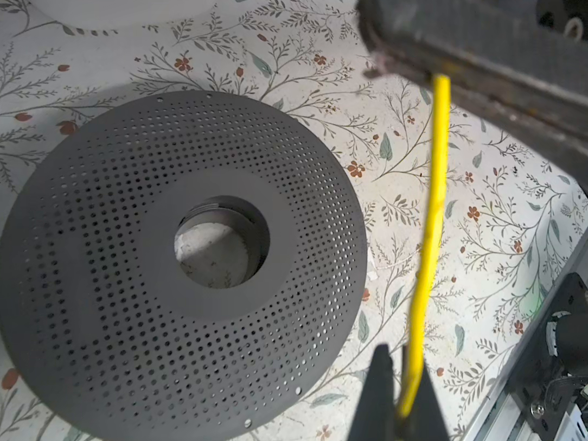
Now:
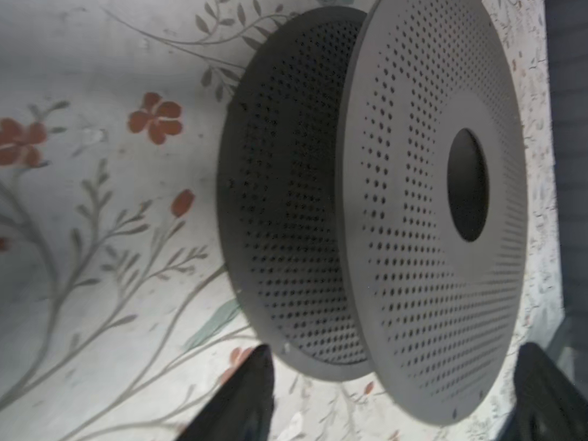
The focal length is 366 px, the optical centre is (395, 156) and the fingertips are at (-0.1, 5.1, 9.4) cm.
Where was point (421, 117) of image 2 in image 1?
[105, 245]
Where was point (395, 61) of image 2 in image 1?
[49, 231]
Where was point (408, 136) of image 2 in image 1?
[90, 269]
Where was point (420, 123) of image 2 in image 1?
[105, 250]
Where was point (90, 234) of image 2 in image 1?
out of view
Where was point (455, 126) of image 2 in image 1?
[174, 215]
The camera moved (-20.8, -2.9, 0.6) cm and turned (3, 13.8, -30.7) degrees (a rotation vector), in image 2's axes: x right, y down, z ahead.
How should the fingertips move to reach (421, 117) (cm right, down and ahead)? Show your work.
In image 1: (105, 245)
Lens distortion: small
Without the rotation = (105, 245) rotated by (-3, -13.8, 30.7) degrees = (-88, 57)
Disparity in x = -88 - 421 = -509 px
Pixels from centre = -88 - 395 = -483 px
Depth = (focal length · move right - pixels from centre · move ahead) / disparity = (366 · (-20.8) - (-483) · 0.6) / (-509) = (-7612.8 - (-289.8)) / (-509) = -7323 / (-509) = 14.4 cm
Right of the camera = (x - centre x) · depth / focal length = (421 - 395) · 14.4 / 366 = 1.0 cm
Down from the camera = (y - centre y) · depth / focal length = (117 - 156) · 14.4 / 366 = -1.5 cm
From the fingertips = (right, down, depth) - fingertips = (1.0, -1.5, 14.4) - (-0.1, 5.1, 9.4) = (1.1, -6.6, 5.0) cm
Would closing now pinch that exact spot? no
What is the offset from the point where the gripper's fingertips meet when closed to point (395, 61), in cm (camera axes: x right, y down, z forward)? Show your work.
In image 1: (49, 231)
Lens distortion: small
Without the rotation = (49, 231) rotated by (-3, -13.8, 30.7) degrees = (-160, -1)
Disparity in x = -160 - 395 = -555 px
Pixels from centre = -160 - 395 = -555 px
Depth = (focal length · move right - pixels from centre · move ahead) / disparity = (366 · (-20.8) - (-555) · 0.6) / (-555) = (-7612.8 - (-333)) / (-555) = -7279.8 / (-555) = 13.1 cm
Right of the camera ≈ 0.0 cm
Down from the camera ≈ -3.2 cm
From the fingertips = (right, down, depth) - fingertips = (0.0, -3.2, 13.1) - (-0.1, 5.1, 9.4) = (0.1, -8.3, 3.7) cm
Would closing now pinch that exact spot? no
